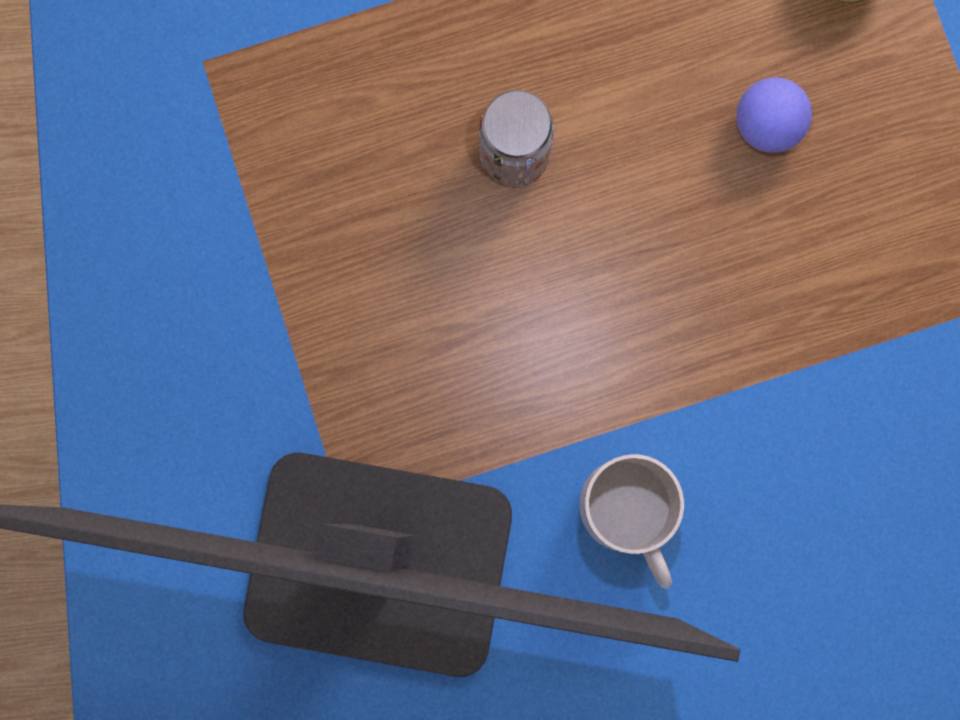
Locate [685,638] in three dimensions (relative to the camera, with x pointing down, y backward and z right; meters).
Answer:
(0.169, -0.928, 0.125)

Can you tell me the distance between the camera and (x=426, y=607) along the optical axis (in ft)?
4.42

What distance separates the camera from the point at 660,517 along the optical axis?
136.0 cm

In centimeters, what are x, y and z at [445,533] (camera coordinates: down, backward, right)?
(15.4, -135.4, -3.1)

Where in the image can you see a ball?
(774,115)

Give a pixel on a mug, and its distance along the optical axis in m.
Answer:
[633,508], 1.361 m

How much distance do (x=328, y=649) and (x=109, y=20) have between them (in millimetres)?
612

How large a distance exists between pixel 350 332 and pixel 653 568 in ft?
1.13

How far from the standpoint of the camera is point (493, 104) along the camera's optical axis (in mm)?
1297

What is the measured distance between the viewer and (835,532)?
1.36 m

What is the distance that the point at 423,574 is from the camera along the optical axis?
1.19 meters

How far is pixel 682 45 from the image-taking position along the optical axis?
4.629ft

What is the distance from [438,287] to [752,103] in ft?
1.06

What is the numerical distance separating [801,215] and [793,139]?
7.8 cm

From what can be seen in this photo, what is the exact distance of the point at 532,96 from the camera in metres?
1.30

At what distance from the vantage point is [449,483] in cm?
135.9

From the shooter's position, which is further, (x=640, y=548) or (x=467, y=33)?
(x=467, y=33)
